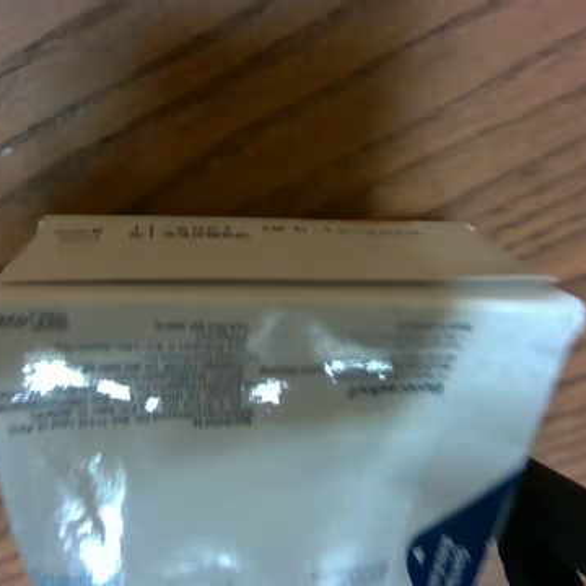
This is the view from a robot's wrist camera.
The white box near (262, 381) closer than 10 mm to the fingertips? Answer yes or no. No.
